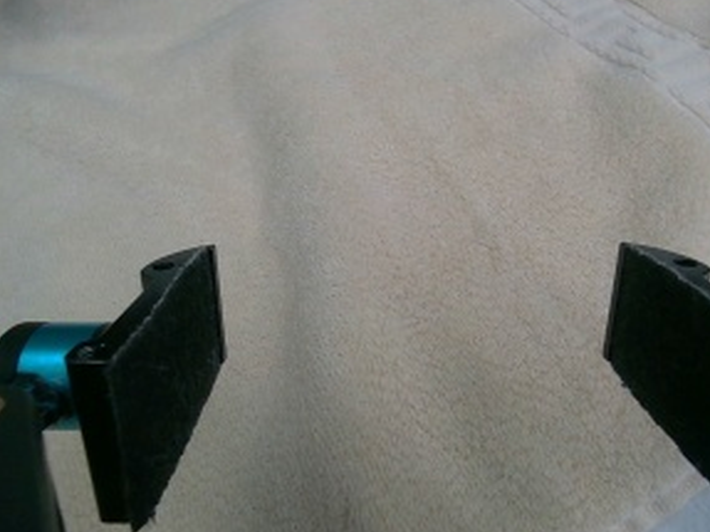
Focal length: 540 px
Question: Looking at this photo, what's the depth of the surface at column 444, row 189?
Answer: It's roughly 0.183 meters from the lens.

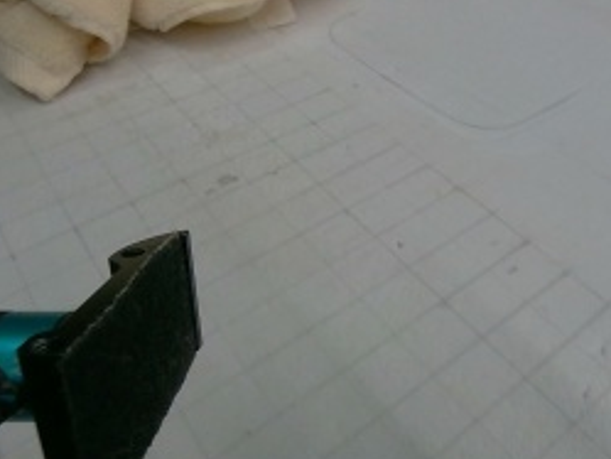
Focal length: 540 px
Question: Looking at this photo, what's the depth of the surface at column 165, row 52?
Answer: It's roughly 0.317 meters from the lens.

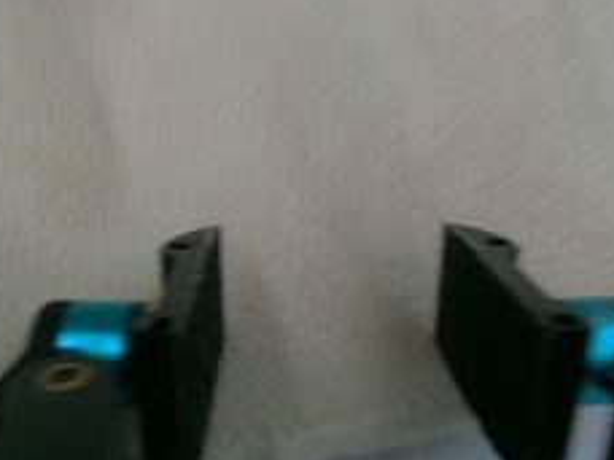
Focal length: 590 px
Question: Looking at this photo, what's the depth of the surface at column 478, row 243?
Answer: It's roughly 0.091 meters from the lens.

